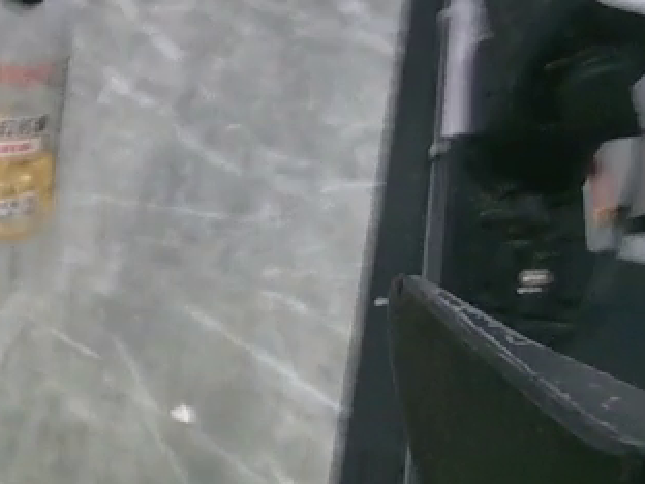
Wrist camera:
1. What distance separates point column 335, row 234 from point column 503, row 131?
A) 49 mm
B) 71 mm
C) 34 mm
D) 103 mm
D
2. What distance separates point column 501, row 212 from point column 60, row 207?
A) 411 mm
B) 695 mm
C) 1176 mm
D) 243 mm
D
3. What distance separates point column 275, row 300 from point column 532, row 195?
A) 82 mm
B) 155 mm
B
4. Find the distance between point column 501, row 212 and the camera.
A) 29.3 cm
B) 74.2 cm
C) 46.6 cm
C
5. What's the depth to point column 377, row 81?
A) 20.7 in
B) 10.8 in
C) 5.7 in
A
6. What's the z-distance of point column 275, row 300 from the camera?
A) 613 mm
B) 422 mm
B
